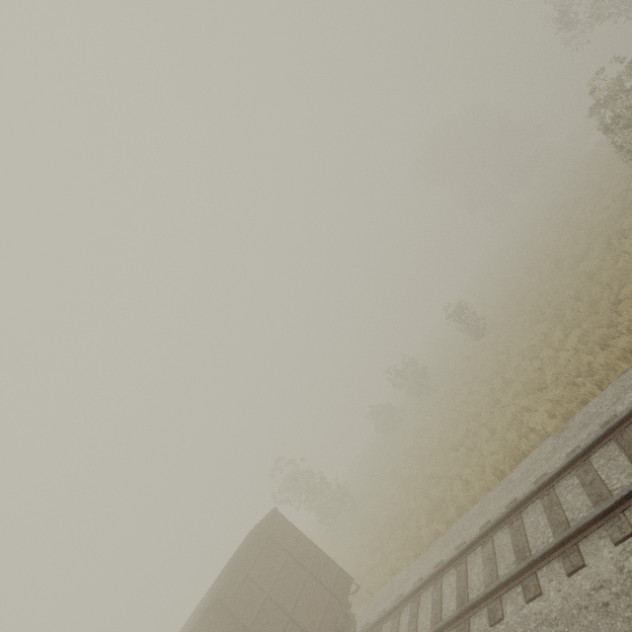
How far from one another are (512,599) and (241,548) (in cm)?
772

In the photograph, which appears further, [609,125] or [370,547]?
[370,547]

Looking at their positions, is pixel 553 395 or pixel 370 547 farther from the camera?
pixel 370 547

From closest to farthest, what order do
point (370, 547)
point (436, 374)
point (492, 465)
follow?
1. point (492, 465)
2. point (370, 547)
3. point (436, 374)

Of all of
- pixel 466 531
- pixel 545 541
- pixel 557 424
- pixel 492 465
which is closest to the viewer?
pixel 545 541

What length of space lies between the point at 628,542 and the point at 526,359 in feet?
30.2

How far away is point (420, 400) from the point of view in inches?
1067

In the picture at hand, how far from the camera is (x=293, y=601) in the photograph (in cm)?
979

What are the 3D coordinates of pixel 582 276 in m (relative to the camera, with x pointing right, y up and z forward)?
(11.76, 1.72, 13.96)

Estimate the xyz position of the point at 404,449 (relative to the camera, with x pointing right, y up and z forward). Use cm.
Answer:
(617, -935, 2208)

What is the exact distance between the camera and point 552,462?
7.86m

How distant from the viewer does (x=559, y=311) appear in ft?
43.2

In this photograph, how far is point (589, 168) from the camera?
81.4ft

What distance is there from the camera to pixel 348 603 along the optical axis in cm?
1066

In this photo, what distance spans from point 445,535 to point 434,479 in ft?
14.6

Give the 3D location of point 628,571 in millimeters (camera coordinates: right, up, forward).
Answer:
(4891, -3995, 4945)

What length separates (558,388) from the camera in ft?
31.6

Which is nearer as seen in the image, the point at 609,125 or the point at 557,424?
the point at 557,424

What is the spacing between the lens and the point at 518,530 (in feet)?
24.1

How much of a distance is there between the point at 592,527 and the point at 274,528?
944cm
